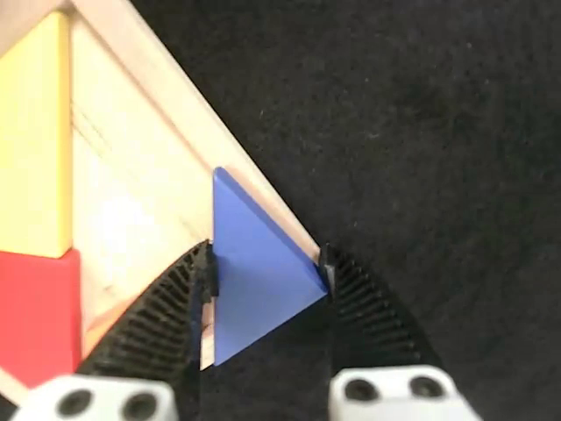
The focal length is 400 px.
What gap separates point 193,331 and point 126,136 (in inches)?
2.38

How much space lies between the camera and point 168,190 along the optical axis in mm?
124

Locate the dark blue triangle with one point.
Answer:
(259,281)

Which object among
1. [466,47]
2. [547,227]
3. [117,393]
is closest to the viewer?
[117,393]

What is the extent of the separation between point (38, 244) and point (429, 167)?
0.411 feet

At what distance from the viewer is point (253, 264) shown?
0.121 metres

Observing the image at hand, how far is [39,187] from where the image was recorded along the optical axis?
4.64 inches

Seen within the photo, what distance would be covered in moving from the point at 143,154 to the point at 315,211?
0.186ft

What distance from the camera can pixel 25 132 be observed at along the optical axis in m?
0.112

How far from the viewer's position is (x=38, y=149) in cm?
11.4

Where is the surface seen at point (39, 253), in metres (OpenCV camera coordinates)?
(-0.073, 0.015, 0.125)

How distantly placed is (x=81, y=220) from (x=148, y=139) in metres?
0.035

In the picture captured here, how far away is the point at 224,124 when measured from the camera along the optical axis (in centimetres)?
12.0

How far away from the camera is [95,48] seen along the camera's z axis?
0.109 metres

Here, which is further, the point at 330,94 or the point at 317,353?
the point at 317,353

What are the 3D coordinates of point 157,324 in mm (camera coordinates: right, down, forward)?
(-28, 28, 93)

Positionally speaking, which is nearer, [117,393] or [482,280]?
[117,393]

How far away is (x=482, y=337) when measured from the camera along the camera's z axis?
155mm
